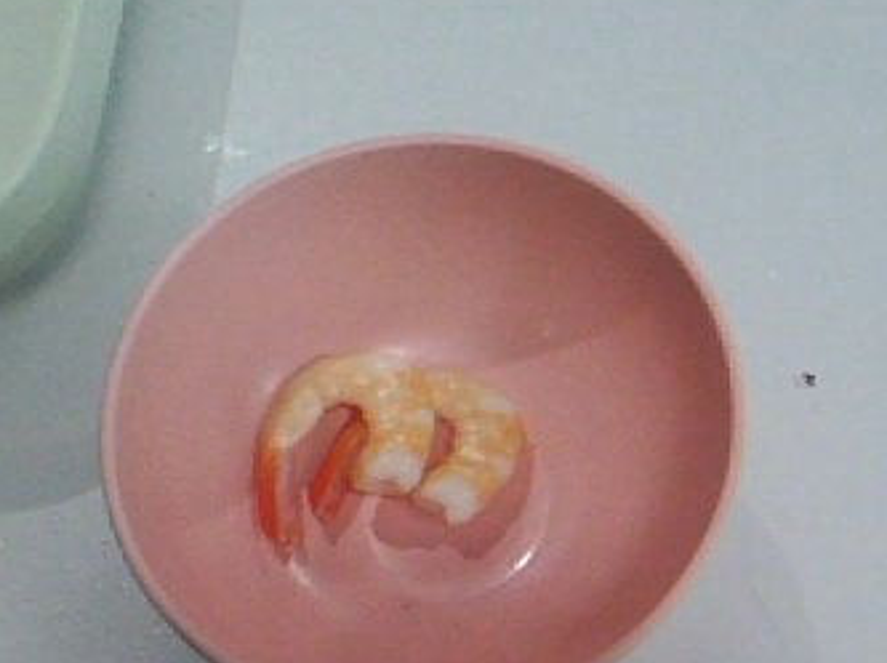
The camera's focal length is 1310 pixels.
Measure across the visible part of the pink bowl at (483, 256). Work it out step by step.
Real span ≈ 13.3 cm
Edges: (105, 430), (741, 430)
Apparent span = 741 - 105 = 636 px
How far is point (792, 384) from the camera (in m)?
0.336
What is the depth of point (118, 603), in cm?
32.5
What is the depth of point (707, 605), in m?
0.316
